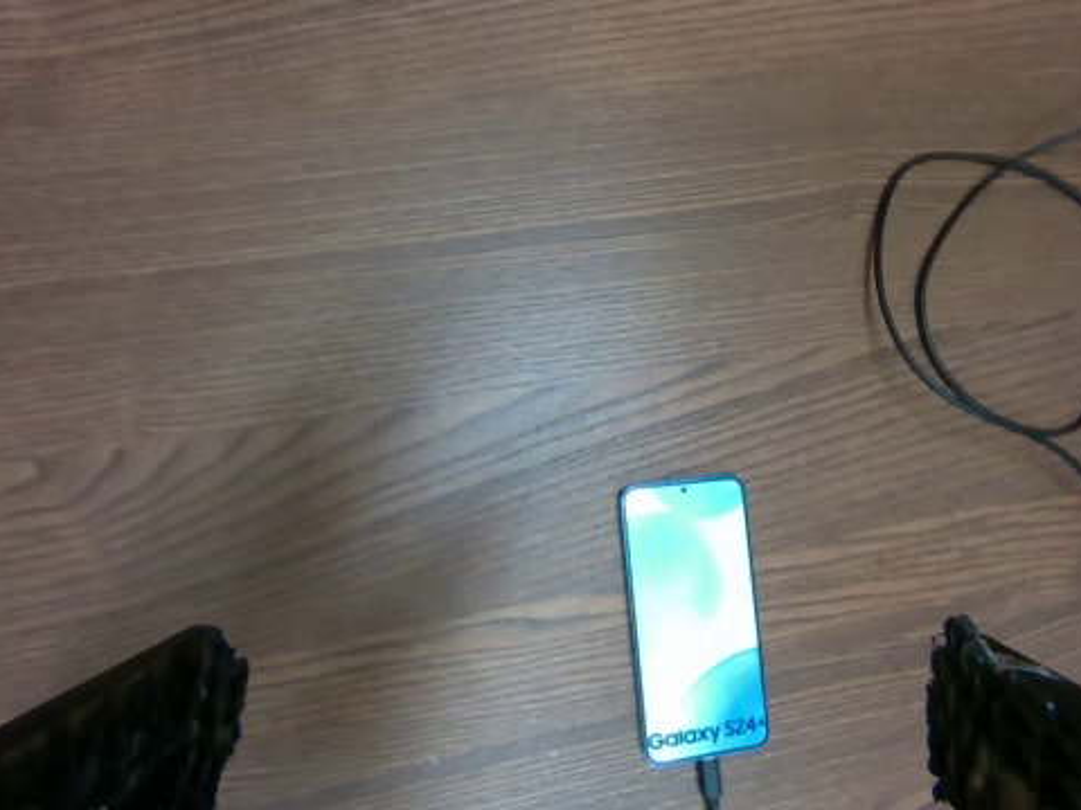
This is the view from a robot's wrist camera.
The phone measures 3.0 inches across.
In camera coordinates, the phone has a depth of 16.7 inches.
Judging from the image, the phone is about 6.2 inches long.
